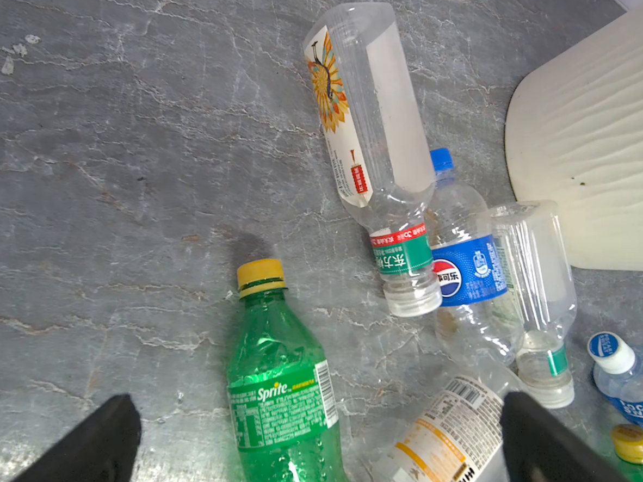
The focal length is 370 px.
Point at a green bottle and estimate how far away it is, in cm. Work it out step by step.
Position in the image: (280, 391)
Edge pixels: (231, 411), (333, 396)
Size in the image = √((333 − 231)² + (411 − 396)²) = 103 px
Physical size ≈ 5.7 cm
Distance = focal length × physical size / size in the image = 370 × 5.7 / 103 = 20.5 cm
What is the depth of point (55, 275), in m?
0.213
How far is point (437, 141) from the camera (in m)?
0.346
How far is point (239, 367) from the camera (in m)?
0.210
